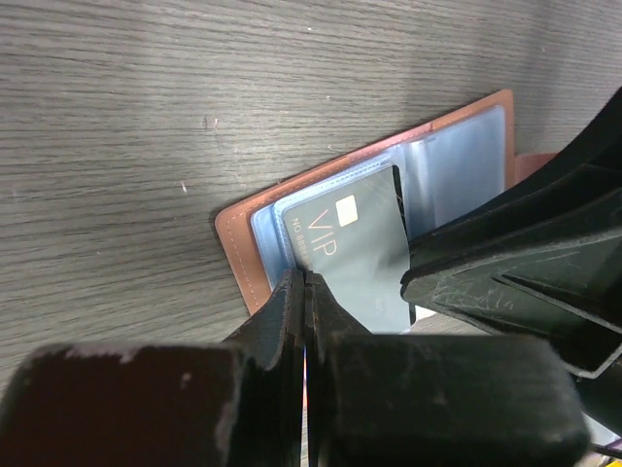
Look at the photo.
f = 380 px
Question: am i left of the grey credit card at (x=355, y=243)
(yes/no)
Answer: Yes.

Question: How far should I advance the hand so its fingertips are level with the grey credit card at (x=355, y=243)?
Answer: Around 18 mm.

